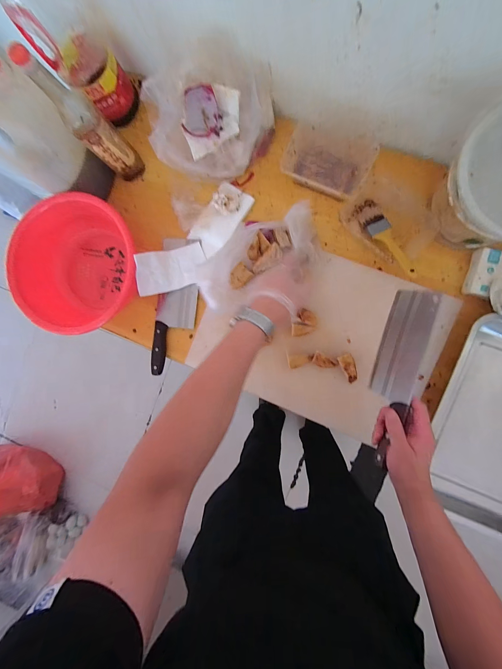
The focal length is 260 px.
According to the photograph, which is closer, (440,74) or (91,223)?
(440,74)

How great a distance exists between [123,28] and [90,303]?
1.822ft

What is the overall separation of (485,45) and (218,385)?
0.56 metres

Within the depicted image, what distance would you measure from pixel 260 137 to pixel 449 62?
1.038 feet

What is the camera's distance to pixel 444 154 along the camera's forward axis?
0.49 metres

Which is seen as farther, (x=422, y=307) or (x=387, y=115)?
(x=387, y=115)

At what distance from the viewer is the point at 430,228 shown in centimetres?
50.9

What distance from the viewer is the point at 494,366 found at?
535 millimetres

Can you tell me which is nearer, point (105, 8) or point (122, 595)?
point (122, 595)

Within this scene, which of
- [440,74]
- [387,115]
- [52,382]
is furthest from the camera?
[52,382]

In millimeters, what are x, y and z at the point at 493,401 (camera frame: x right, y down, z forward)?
(512, 140, 542)

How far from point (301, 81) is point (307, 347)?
51.0 cm

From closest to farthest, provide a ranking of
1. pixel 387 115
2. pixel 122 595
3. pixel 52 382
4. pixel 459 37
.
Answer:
pixel 122 595, pixel 459 37, pixel 387 115, pixel 52 382

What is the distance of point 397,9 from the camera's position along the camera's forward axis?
0.34m

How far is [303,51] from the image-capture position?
0.43 metres

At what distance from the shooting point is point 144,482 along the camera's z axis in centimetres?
26.5

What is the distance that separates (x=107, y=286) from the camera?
652 millimetres

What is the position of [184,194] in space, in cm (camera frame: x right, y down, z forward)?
(-15.6, -33.2, 62.3)

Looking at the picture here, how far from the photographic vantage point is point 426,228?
513 mm

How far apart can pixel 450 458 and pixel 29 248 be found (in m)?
1.02

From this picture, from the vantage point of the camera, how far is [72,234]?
61.7cm

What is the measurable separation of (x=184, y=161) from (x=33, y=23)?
1.000 feet

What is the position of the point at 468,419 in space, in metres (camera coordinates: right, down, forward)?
(0.472, 0.183, 0.560)
